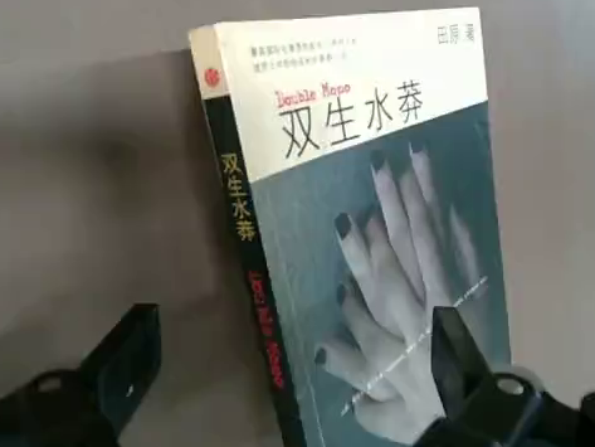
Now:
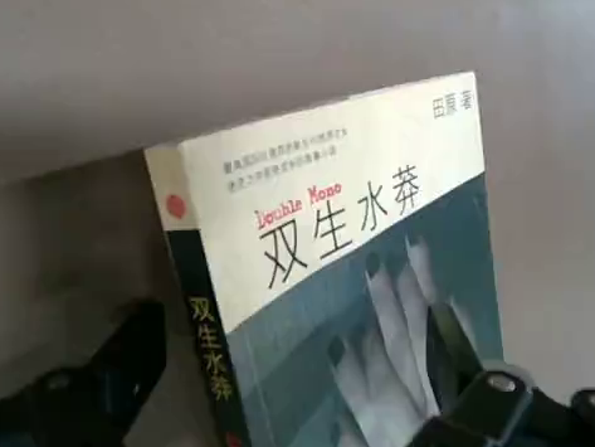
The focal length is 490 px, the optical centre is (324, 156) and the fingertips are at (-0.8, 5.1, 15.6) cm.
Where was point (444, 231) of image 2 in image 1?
[446, 147]
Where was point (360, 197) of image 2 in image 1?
[367, 99]
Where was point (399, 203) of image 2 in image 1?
[403, 112]
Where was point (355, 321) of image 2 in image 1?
[361, 205]
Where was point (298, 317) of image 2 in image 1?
[311, 189]
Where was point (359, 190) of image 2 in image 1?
[366, 94]
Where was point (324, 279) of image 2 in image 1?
[334, 162]
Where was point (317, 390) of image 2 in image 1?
[326, 252]
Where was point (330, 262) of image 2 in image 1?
[339, 149]
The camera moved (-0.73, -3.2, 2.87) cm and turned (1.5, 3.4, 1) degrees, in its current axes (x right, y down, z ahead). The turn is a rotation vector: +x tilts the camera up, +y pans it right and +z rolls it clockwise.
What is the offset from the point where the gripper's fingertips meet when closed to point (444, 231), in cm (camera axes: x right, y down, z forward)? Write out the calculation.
Match in image 1: (446, 147)
Lens distortion: small
Corrected for the turn = (446, 147) rotated by (-1.5, -3.4, -1) degrees = (415, 158)
Shift in y = 158 − 231 = -73 px
Pixels from centre = 158 − 156 = 2 px
Depth = (focal length × move down − pixels from centre × move ahead) / shift = (490 × (-3.2) − 2 × 2.87) / (-73) = (-1568 − 5.74) / (-73) = -1573.74 / (-73) = 21.6 cm
Right of the camera = (x − centre x) × depth / focal length = (444 − 324) × 21.6 / 490 = 5.3 cm
Down from the camera = (y − centre y) × depth / focal length = (231 − 156) × 21.6 / 490 = 3.3 cm
Offset = (right, down, depth) − fingertips = (5.3, 3.3, 21.6) − (-0.8, 5.1, 15.6) = (6.1, -1.8, 6.0) cm
Would closing now pinch that exact spot? no
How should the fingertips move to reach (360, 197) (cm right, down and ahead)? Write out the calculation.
Match in image 1: (367, 99)
Lens distortion: small
Corrected for the turn = (367, 99) rotated by (-1.5, -3.4, -1) degrees = (337, 112)
Shift in y = 112 − 197 = -85 px
Pixels from centre = 112 − 156 = -44 px
Depth = (focal length × move down − pixels from centre × move ahead) / shift = (490 × (-3.2) − (-44) × 2.87) / (-85) = (-1568 − (-126.28)) / (-85) = -1441.72 / (-85) = 17.0 cm
Right of the camera = (x − centre x) × depth / focal length = (360 − 324) × 17.0 / 490 = 1.2 cm
Down from the camera = (y − centre y) × depth / focal length = (197 − 156) × 17.0 / 490 = 1.4 cm
Offset = (right, down, depth) − fingertips = (1.2, 1.4, 17.0) − (-0.8, 5.1, 15.6) = (2.0, -3.7, 1.4) cm
Would closing now pinch that exact spot? no
